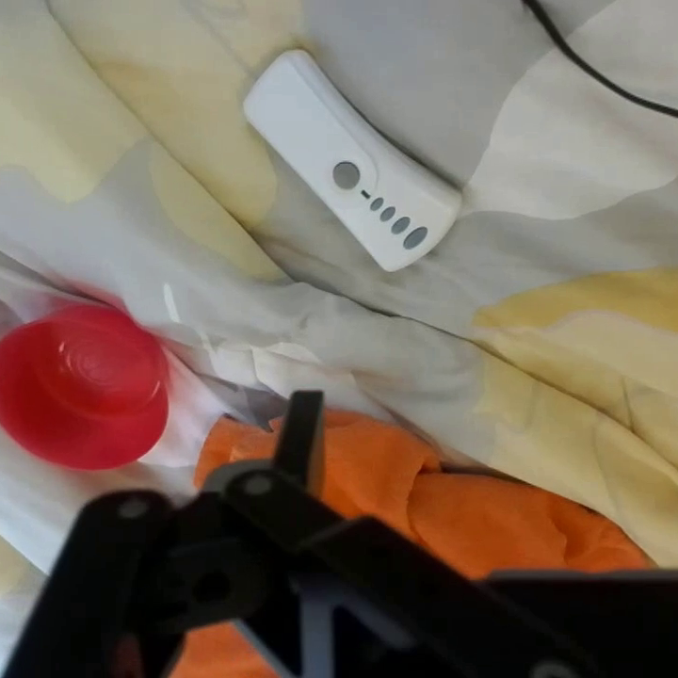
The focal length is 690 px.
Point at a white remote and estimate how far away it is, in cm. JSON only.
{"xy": [354, 159], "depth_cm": 36.9}
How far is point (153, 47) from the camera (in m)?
0.374
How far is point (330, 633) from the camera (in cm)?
9.8
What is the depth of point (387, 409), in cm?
45.9
